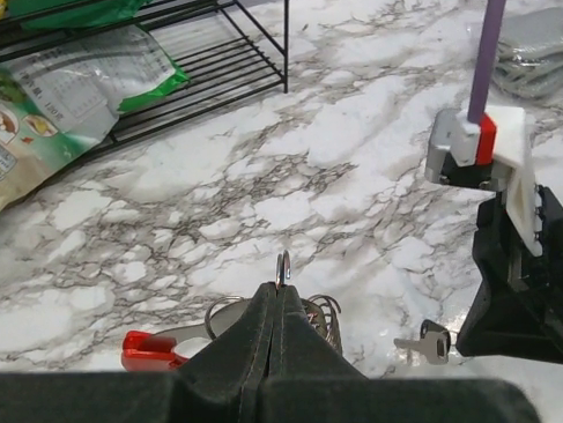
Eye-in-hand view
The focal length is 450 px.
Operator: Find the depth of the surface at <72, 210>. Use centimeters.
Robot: ~46.2 centimeters
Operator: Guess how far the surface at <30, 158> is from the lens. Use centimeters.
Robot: ~42.5 centimeters
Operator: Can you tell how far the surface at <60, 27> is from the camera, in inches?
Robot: ~15.5 inches
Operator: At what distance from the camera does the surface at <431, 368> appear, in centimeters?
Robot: ~37.2 centimeters
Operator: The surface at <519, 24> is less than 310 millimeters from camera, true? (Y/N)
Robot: N
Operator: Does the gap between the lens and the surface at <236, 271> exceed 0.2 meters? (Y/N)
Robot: Y
